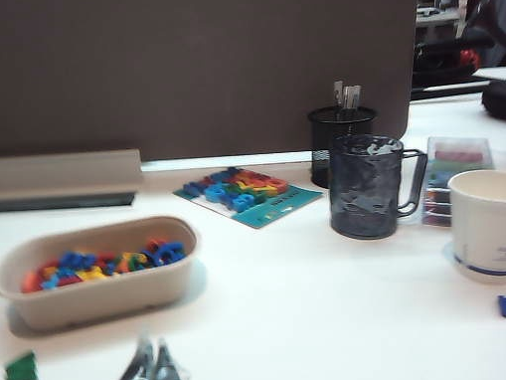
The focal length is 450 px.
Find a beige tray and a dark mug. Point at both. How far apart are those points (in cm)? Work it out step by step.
Beige tray: pixel (95, 290), depth ~ 38.5 cm
Dark mug: pixel (366, 186), depth ~ 47.7 cm
Gap across the image ~ 27.8 cm
Depth gap = 47.7 - 38.5 = 9.2 cm
Straight-line distance = sqrt(gap across the image**2 + depth gap**2) = sqrt(27.8**2 + 9.2**2) = 29.3 cm
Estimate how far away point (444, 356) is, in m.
0.33
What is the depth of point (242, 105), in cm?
70.7
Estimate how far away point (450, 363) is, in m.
0.33
